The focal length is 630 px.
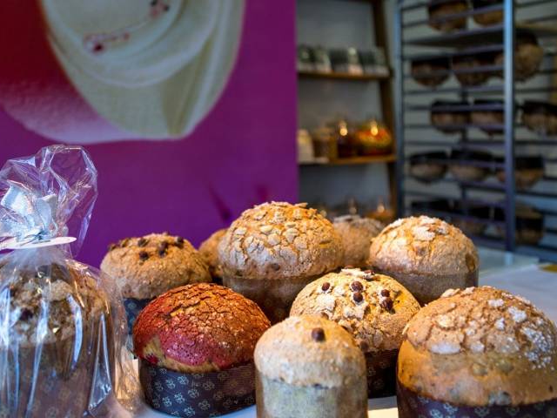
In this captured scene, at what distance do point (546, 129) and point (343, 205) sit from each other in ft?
5.54

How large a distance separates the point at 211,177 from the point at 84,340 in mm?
2278

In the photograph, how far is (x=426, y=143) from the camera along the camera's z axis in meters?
3.56

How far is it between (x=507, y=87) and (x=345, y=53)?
1.53 m

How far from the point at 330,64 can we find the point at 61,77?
1880mm

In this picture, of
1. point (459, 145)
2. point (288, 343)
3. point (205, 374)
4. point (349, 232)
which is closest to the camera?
point (288, 343)

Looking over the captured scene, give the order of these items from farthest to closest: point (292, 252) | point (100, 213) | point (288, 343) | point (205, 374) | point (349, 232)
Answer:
point (100, 213), point (349, 232), point (292, 252), point (205, 374), point (288, 343)

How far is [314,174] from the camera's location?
442cm

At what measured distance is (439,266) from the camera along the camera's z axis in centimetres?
124

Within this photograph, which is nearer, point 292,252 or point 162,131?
point 292,252

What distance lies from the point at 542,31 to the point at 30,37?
7.54 feet

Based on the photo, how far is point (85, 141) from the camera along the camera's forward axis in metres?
2.78

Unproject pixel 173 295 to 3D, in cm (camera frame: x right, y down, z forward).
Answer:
(-18, 15, 108)

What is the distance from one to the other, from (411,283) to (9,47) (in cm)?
203

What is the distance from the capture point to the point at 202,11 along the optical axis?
306 cm

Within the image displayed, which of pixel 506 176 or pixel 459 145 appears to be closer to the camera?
pixel 506 176

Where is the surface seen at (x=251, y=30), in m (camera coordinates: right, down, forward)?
(-0.14, -0.91, 3.20)

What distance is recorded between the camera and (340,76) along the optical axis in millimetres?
4109

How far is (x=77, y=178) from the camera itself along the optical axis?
107cm

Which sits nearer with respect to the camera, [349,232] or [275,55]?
[349,232]

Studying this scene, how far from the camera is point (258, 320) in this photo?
3.42 ft

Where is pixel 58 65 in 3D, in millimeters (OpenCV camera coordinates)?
(-935, -609, 2680)

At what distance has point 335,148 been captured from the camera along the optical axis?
3953mm
